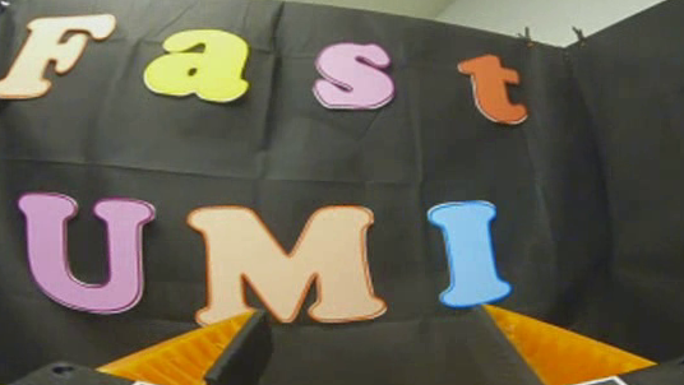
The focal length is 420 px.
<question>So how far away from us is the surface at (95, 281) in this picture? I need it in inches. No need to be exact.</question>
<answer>25</answer>
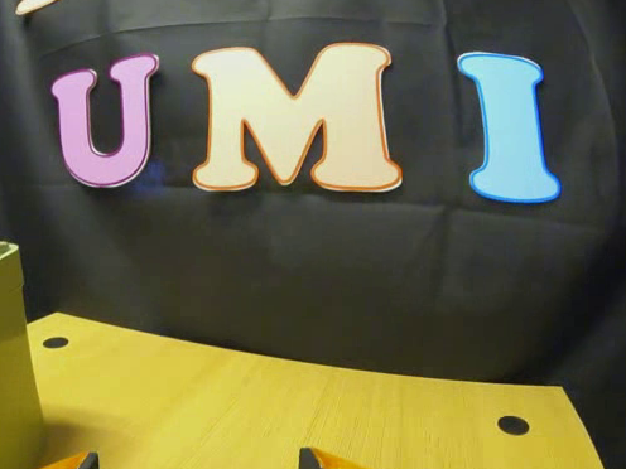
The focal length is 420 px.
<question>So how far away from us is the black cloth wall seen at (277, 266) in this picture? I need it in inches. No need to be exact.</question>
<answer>29</answer>
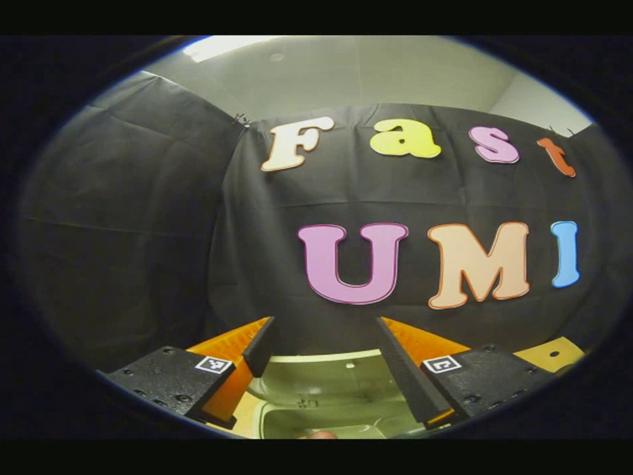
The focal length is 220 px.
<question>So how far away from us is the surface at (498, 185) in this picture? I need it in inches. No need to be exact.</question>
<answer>18</answer>
